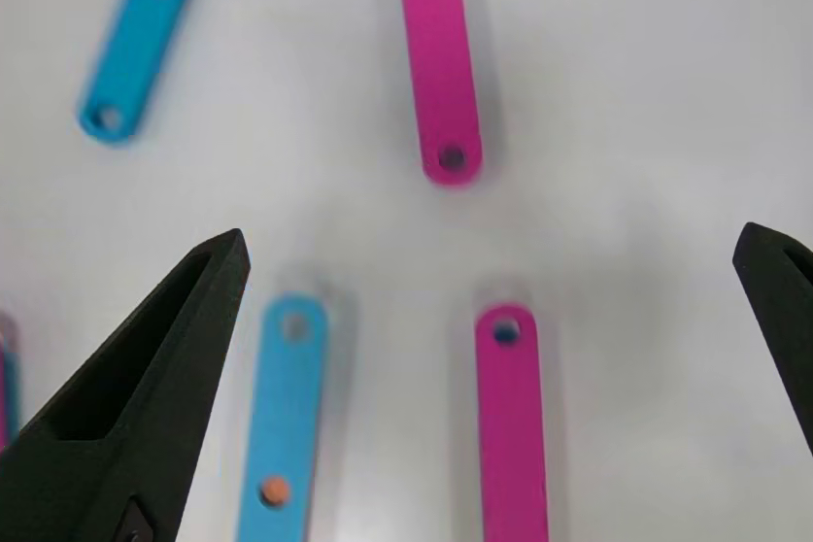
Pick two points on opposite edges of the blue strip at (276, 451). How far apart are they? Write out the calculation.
Real span ≈ 2.0 cm
Endpoints: (248, 448), (314, 456)
Span in the image = sqrt((314 - 248)^2 + (456 - 448)^2) = 66 px
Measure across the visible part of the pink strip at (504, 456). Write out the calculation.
Real span ≈ 2.0 cm
Endpoints: (480, 458), (544, 455)
Span in the image = sqrt((544 - 480)^2 + (458 - 455)^2) = 64 px
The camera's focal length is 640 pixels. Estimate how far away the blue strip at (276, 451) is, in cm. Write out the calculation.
Depth = focal length * real span / span in the image = 640 * 2.0 / 66 = 19.4 cm
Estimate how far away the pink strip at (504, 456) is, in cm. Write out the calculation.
Depth = focal length * real span / span in the image = 640 * 2.0 / 64 = 20.0 cm
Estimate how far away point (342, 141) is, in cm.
21.5
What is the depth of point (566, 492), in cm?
20.6
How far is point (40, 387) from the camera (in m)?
0.200
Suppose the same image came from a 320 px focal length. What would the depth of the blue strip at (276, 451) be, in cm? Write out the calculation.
Depth = focal length * real span / span in the image = 320 * 2.0 / 66 = 9.7 cm
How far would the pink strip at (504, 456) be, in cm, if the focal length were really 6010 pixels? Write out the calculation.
Depth = focal length * real span / span in the image = 6010 * 2.0 / 64 = 187.8 cm
